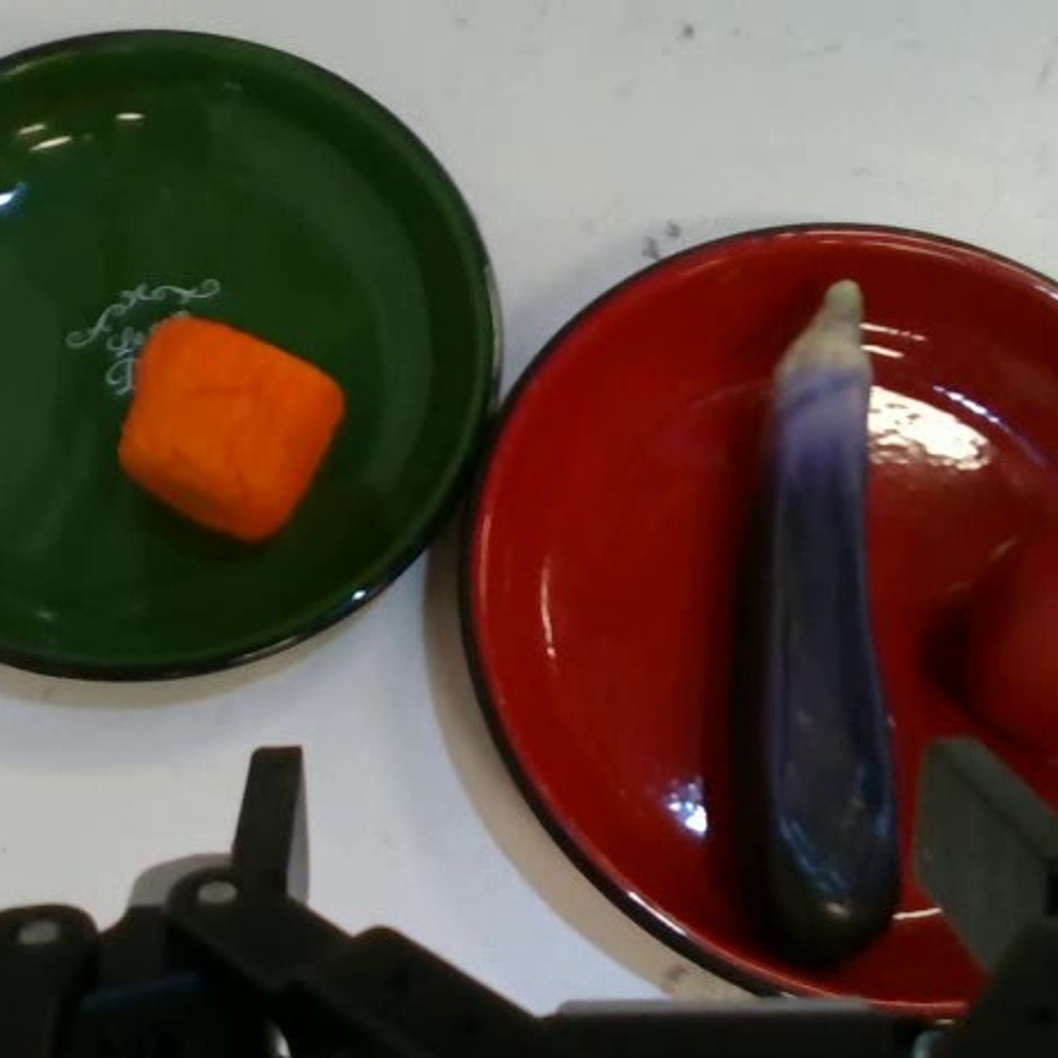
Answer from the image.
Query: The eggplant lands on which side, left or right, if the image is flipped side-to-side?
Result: Left
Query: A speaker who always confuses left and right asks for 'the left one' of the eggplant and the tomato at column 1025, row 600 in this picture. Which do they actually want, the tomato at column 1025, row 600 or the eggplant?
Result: The tomato
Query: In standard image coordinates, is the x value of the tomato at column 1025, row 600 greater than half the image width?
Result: Yes
